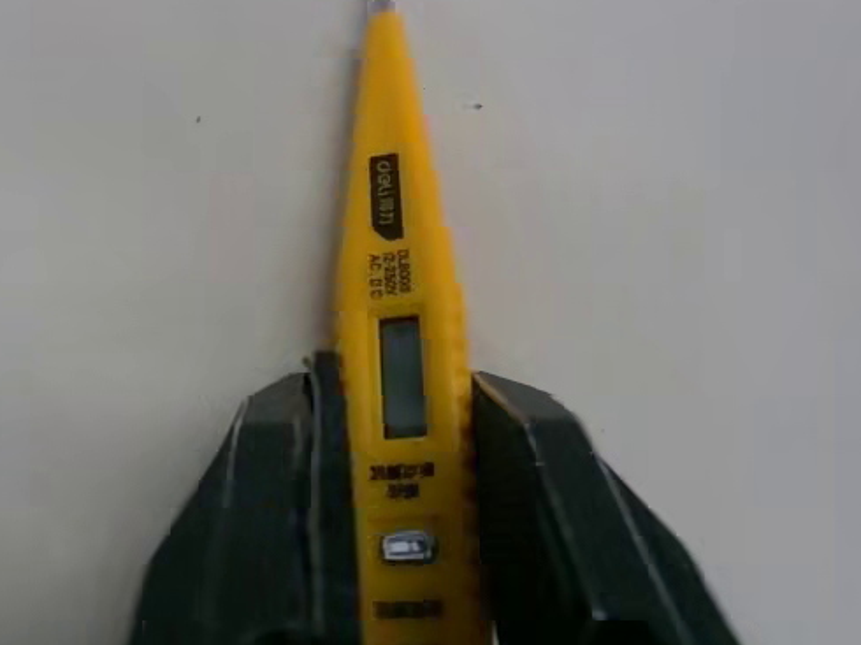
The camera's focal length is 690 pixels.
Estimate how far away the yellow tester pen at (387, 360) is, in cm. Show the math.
Physical span ≈ 1.7 cm
Edge pixels: (342, 364), (466, 355)
Span in pixels = √((466 - 342)² + (364 - 355)²) = 124 px
Depth = focal length × physical span / span in pixels = 690 × 1.7 / 124 = 9.5 cm
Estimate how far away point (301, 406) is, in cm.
8.3
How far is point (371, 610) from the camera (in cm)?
8.3
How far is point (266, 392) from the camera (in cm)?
8.7
